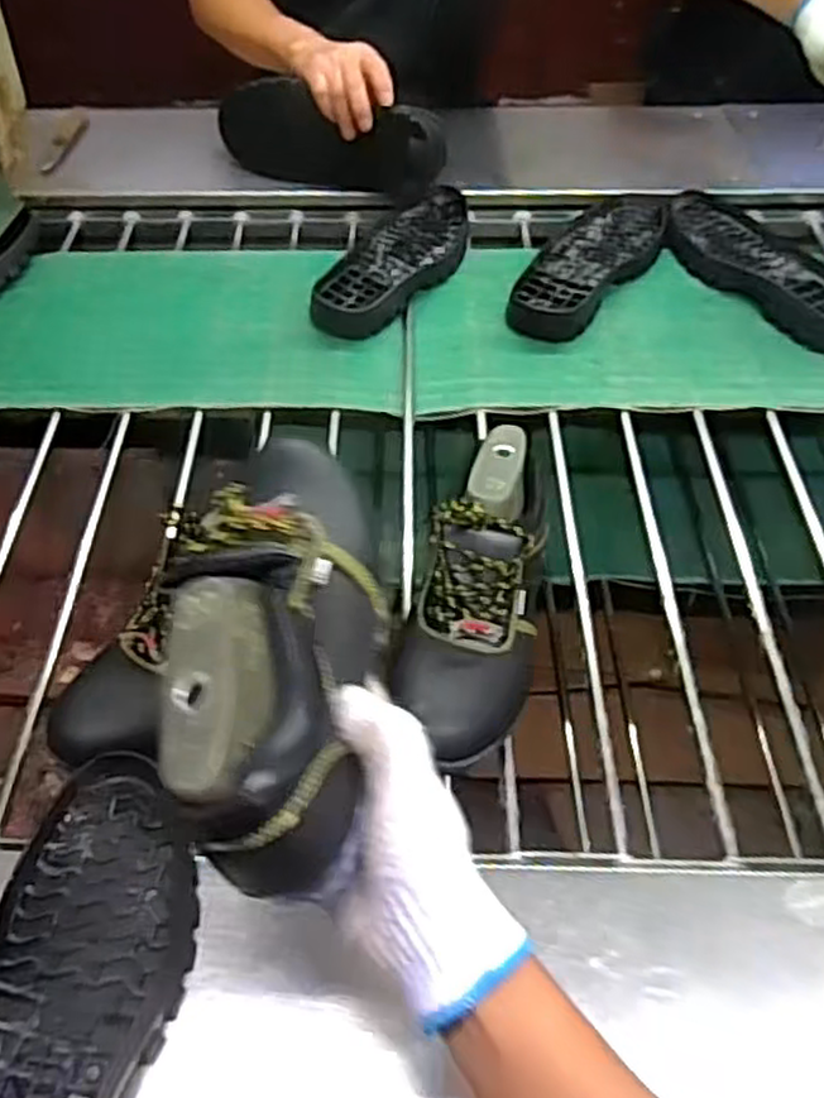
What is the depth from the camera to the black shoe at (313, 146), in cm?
108.8
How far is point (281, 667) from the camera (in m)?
0.41
